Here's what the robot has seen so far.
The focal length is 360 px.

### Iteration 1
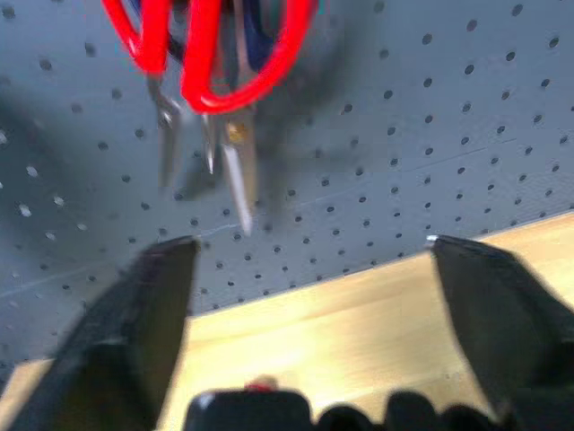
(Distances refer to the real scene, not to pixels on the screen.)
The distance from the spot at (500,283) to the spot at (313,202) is 0.177 meters.
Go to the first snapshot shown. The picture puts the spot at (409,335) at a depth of 0.253 meters.
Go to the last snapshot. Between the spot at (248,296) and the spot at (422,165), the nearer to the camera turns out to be the spot at (422,165).

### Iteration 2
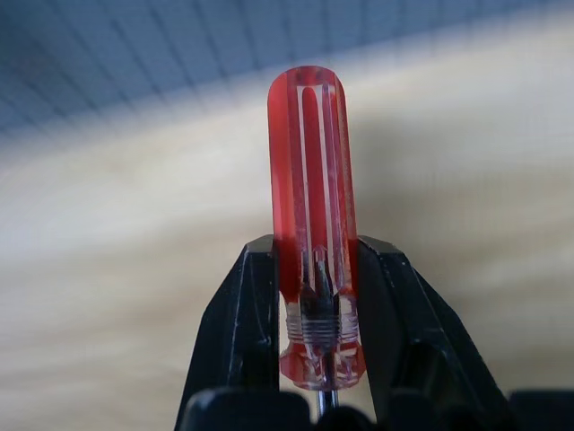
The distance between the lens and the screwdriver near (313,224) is 0.094 meters.
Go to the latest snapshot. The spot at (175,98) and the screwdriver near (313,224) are 0.199 meters apart.
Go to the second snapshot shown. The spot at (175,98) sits 0.251 meters from the camera.
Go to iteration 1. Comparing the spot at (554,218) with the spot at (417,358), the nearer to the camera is the spot at (417,358).
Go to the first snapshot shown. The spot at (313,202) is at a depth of 0.248 meters.
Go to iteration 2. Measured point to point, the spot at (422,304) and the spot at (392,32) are 0.205 meters apart.
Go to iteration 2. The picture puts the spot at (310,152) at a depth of 0.097 meters.
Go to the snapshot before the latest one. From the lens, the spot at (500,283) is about 0.074 meters away.
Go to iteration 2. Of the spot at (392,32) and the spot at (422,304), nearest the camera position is the spot at (422,304).
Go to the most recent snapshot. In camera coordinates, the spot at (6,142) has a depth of 0.277 meters.
